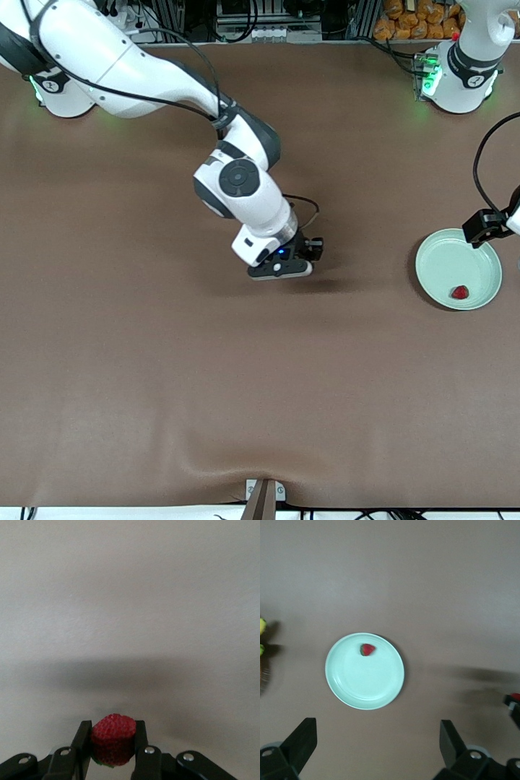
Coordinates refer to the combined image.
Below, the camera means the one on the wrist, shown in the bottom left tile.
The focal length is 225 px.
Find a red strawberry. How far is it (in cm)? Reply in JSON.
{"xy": [113, 735], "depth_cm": 13.6}
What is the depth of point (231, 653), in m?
0.176
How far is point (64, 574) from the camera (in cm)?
22.7
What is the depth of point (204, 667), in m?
0.183
